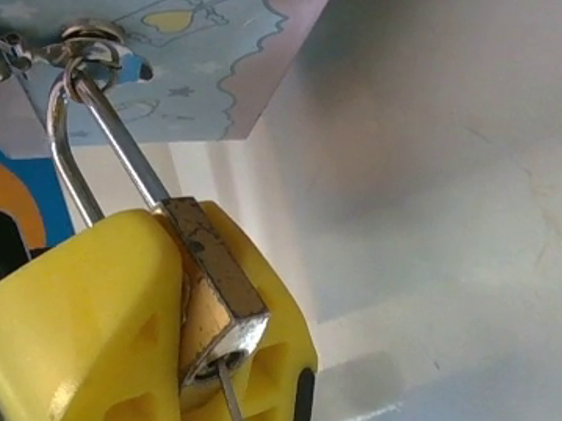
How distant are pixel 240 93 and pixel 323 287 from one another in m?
0.12

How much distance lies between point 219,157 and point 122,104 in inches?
10.04

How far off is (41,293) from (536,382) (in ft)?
0.32

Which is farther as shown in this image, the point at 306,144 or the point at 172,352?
the point at 306,144

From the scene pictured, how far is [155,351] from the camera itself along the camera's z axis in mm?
86

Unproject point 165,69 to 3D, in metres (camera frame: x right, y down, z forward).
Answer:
(-0.025, -0.031, 0.138)

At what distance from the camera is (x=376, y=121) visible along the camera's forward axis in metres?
0.17

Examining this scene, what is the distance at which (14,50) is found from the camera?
11.7cm

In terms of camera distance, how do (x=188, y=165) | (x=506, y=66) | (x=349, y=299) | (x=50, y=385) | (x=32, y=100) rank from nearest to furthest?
(x=50, y=385) → (x=506, y=66) → (x=32, y=100) → (x=349, y=299) → (x=188, y=165)

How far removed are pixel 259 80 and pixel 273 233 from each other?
17.5 centimetres

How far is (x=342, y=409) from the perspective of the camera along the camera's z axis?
11.12 inches

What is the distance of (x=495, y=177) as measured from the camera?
123 millimetres

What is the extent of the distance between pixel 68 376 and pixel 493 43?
91mm

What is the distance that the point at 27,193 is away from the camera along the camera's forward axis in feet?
2.27

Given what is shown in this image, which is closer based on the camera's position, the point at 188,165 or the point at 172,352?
the point at 172,352

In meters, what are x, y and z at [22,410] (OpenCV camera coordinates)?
(-0.036, 0.028, 0.083)

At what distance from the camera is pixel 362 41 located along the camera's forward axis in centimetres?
16.3

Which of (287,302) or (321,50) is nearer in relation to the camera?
(287,302)

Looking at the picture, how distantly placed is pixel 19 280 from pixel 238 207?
303mm

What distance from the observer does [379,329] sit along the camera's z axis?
20.6 centimetres

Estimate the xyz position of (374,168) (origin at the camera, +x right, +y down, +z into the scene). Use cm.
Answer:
(2.6, -1.2, 17.7)

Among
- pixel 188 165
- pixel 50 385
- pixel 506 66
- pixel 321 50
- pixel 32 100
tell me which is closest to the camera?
pixel 50 385

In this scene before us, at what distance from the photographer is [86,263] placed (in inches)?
3.60
